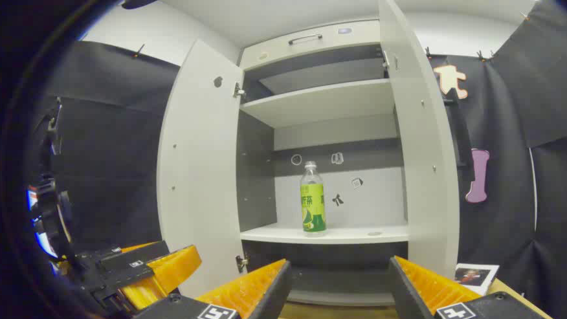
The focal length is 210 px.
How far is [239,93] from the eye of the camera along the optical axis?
2.077 feet

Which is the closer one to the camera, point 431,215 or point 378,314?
point 431,215

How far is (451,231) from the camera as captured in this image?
0.472ft

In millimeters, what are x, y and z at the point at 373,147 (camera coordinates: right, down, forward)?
(322, -56, 702)

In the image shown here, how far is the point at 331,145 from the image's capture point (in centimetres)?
77.9

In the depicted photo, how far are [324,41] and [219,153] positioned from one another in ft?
1.612

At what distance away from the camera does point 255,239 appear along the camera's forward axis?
1.828 ft

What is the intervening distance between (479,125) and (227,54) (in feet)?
3.713

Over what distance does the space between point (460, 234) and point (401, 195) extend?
0.477 meters

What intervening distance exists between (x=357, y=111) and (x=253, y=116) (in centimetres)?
37.4

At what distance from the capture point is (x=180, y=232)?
0.392m

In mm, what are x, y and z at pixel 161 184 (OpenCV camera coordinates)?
(-254, 46, 370)

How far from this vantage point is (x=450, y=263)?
135 mm

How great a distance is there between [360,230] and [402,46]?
518mm

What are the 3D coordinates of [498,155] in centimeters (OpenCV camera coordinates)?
(98.6, -6.3, 57.7)

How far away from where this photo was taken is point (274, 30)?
609 millimetres

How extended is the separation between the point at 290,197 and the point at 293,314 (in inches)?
20.06

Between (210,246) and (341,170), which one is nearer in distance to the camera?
(210,246)

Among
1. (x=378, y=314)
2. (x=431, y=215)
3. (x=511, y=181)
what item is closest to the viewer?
(x=431, y=215)

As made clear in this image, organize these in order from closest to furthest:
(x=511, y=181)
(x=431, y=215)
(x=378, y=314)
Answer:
(x=431, y=215), (x=378, y=314), (x=511, y=181)

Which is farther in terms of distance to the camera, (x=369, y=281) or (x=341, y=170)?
(x=341, y=170)

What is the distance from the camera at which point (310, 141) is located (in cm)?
82.1

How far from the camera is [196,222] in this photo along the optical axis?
0.442 metres
